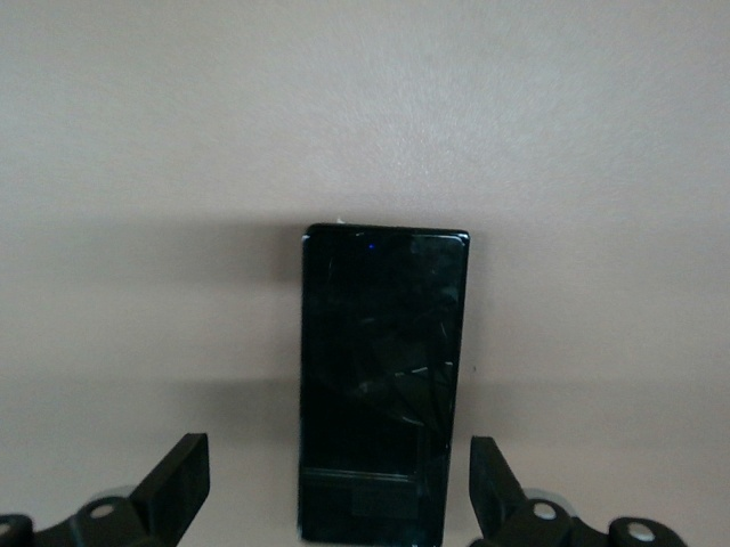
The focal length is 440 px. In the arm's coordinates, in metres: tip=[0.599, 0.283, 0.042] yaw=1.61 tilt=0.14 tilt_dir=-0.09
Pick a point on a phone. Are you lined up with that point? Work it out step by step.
Phone: at (383, 291)
Spot straight below the gripper: (346, 402)
Gap right in the image ≈ 0.018 m
Gap up in the image ≈ 0.050 m
Image right, in the arm's axes = (cos(yaw), sin(yaw)) = (cos(1.61), sin(1.61)) = (-0.039, 0.999)
Image up, in the arm's axes = (-sin(yaw), cos(yaw)) = (-0.999, -0.039)
Move = gap right × image right + gap up × image up = 0.018 × (-0.039, 0.999) + 0.050 × (-0.999, -0.039) = (-0.051, 0.016) m
New position = tip + move = (0.599, 0.283) + (-0.051, 0.016) = (0.548, 0.299) m
Distance to move = √((-0.051)² + 0.016²) = 0.053 m
Lined up (within 0.02 m)? 0.053 ≥ 0.02, so no
